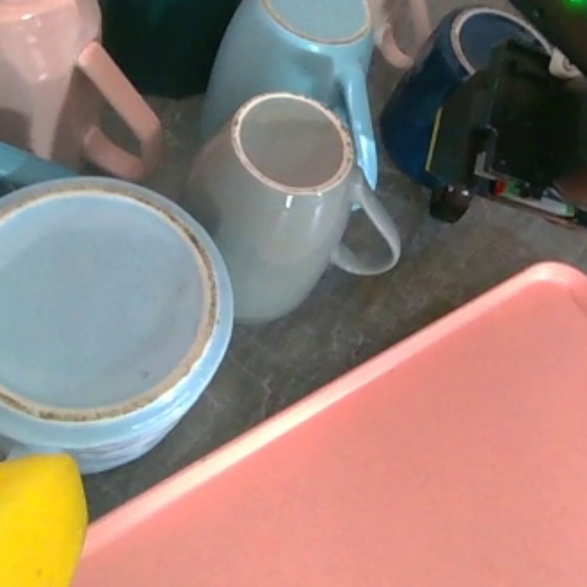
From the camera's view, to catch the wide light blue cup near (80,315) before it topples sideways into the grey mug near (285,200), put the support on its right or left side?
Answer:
right
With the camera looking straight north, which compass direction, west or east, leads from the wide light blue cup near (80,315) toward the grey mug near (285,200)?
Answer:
east
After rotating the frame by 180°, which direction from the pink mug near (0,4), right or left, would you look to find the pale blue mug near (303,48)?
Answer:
left
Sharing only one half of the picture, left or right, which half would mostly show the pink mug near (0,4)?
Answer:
left
